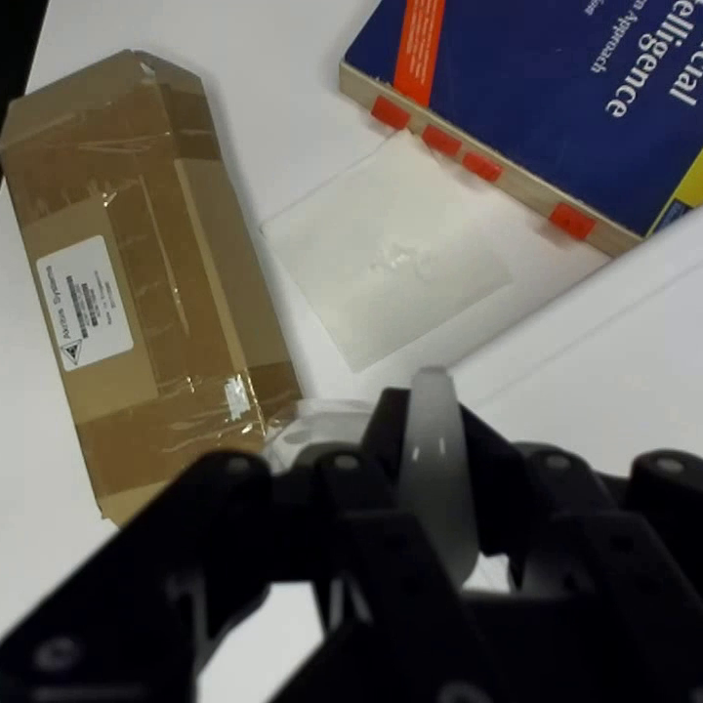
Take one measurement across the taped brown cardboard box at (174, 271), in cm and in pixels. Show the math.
True size ≈ 13.9 cm
Edge pixels: (44, 312), (252, 247)
Apparent size = √((252 - 44)² + (312 - 247)²) = 218 px
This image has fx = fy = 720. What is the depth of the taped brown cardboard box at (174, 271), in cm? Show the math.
Distance from the camera = focal length · true size / apparent size = 720 · 13.9 / 218 = 45.9 cm
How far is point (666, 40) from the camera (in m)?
0.436
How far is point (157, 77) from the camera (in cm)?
45.1
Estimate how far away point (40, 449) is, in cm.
49.6
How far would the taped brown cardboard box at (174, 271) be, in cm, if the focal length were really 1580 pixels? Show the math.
Distance from the camera = focal length · true size / apparent size = 1580 · 13.9 / 218 = 100.7 cm
